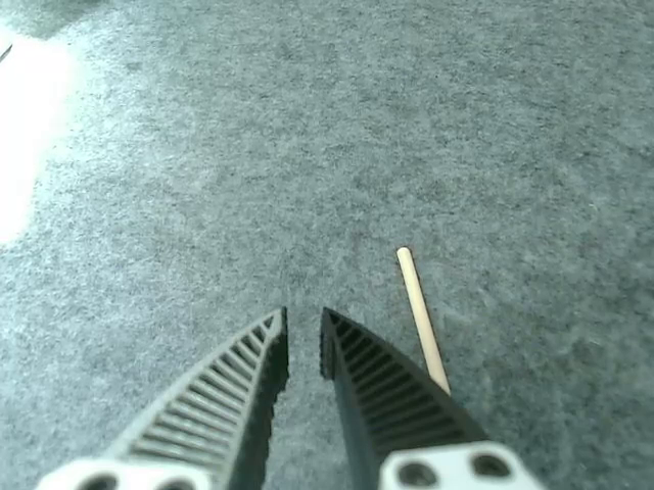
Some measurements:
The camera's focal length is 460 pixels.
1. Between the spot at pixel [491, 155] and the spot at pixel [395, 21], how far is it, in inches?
I'd say 4.7 inches.
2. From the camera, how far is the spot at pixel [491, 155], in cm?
Around 23.5 centimetres.
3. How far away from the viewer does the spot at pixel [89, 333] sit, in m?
Approximately 0.195 metres.
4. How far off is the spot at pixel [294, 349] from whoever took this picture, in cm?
Maybe 18.7 centimetres.
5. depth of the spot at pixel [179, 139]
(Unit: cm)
I'd estimate 25.0 centimetres.
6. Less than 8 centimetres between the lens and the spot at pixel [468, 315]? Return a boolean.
False
